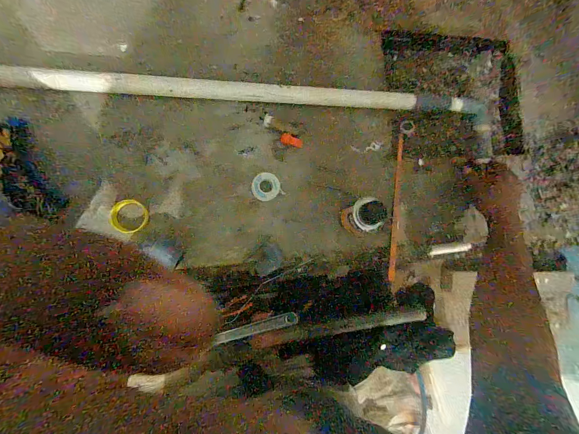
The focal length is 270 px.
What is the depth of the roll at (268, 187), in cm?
53.1
